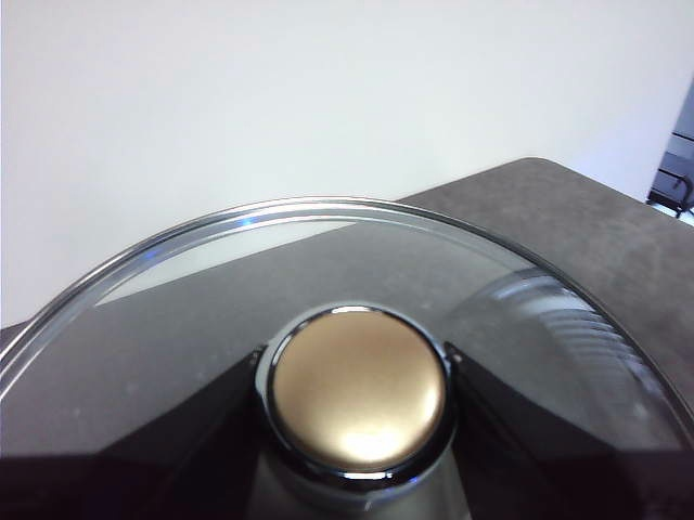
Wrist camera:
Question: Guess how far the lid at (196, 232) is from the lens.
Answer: approximately 17.7 centimetres

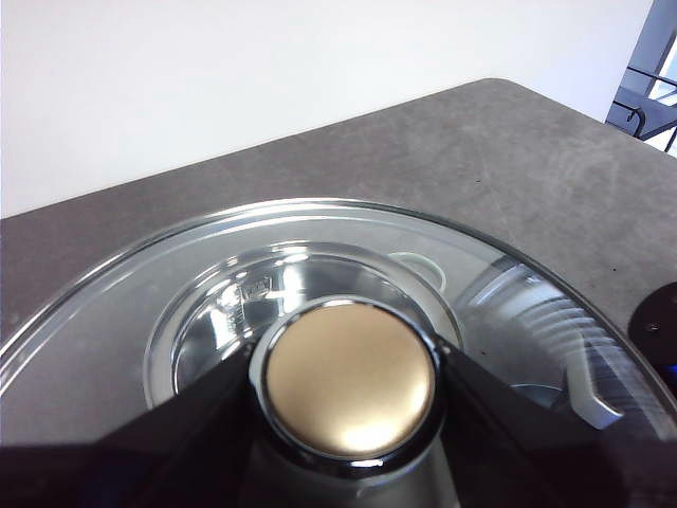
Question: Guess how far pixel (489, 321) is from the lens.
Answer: approximately 17.8 centimetres

